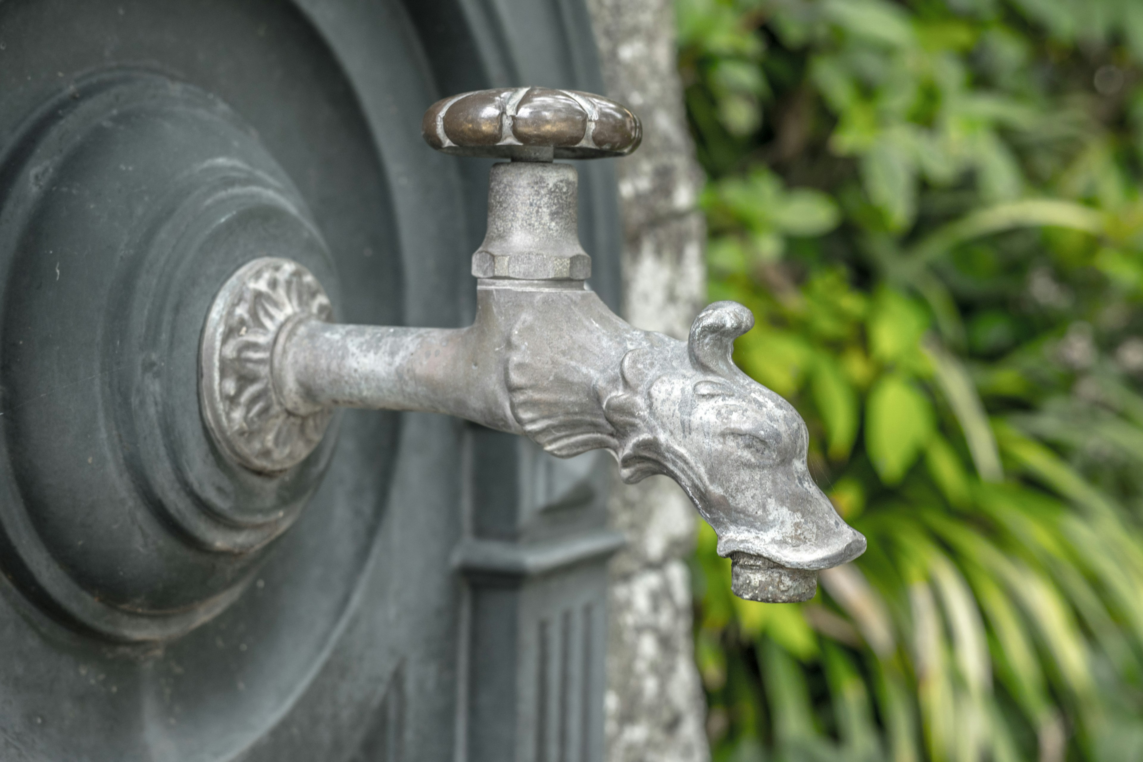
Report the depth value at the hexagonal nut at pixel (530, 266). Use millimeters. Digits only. 406
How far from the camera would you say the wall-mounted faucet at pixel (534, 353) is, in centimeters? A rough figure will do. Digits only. 40
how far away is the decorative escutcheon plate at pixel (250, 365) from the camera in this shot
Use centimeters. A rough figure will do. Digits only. 43
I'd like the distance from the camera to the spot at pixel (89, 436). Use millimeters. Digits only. 401
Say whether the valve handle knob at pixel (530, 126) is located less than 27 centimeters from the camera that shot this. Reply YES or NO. NO
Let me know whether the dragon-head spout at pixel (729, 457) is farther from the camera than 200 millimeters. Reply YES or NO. YES
